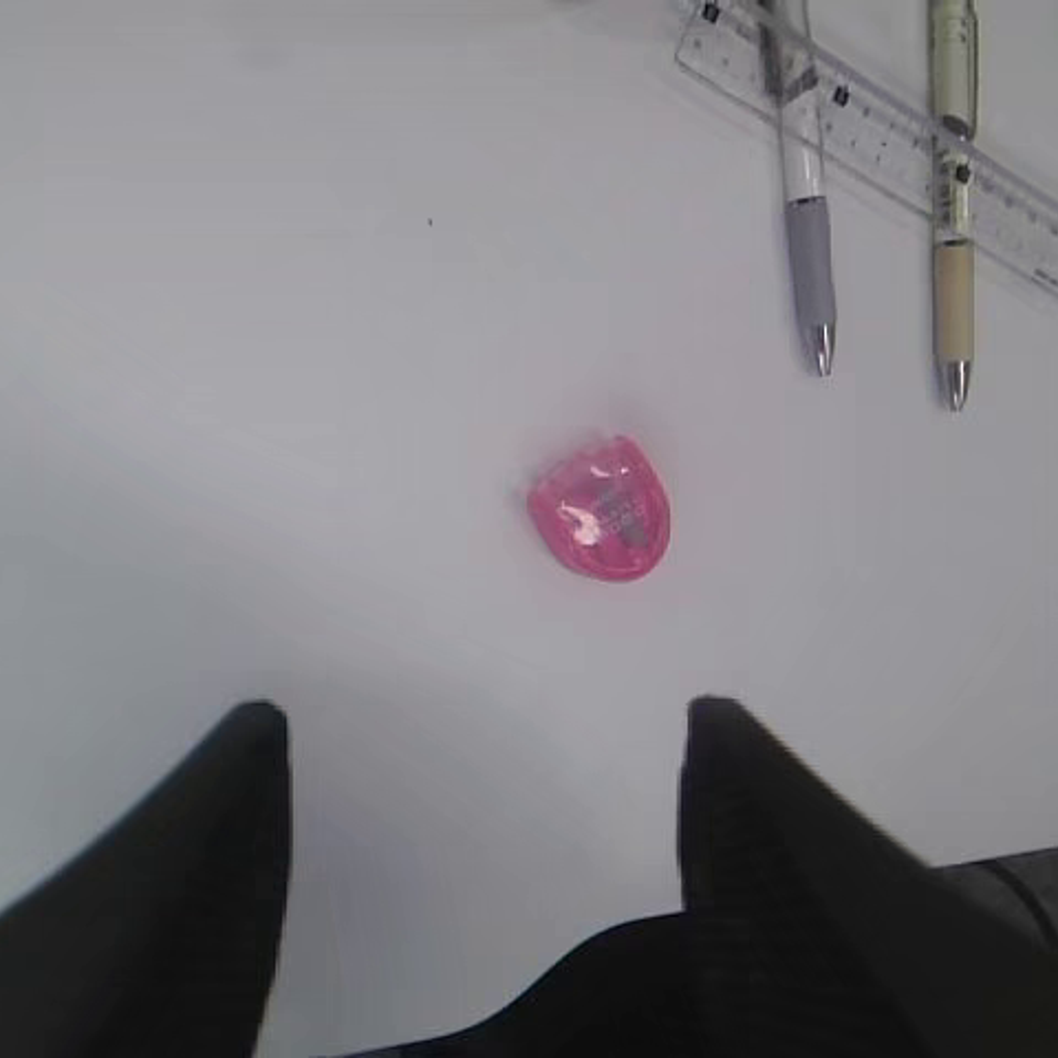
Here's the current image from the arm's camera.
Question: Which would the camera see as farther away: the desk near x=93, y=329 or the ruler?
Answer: The ruler

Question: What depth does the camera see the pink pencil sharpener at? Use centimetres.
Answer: ~31.9 cm

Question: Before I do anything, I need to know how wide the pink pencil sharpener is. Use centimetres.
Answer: ~3.8 cm

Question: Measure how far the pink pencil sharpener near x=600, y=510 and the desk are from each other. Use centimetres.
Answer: ~15.0 cm

